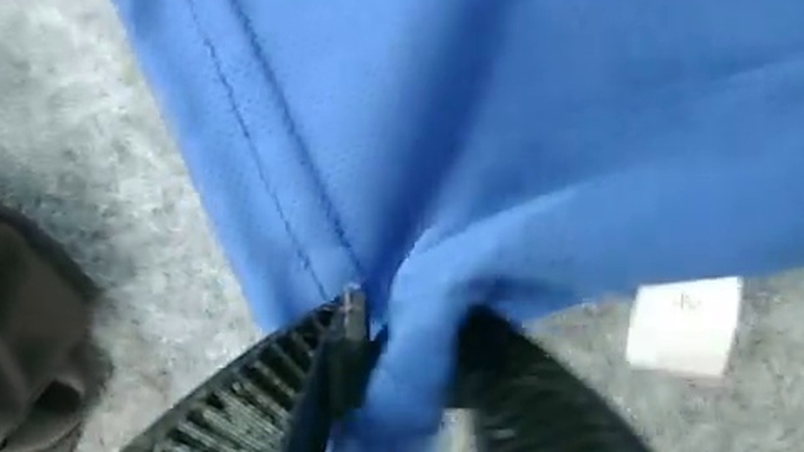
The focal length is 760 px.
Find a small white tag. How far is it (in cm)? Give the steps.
Position in the image: (682, 323)
Edges: (630, 320), (735, 329)
Span in the image = sqrt((735 - 630)^2 + (329 - 320)^2) = 105 px
Physical span ≈ 1.8 cm
Distance from the camera = focal length * physical span / span in the image = 760 * 1.8 / 105 = 13.0 cm
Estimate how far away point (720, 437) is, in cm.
14.6
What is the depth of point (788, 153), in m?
0.12
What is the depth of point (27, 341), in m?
0.14
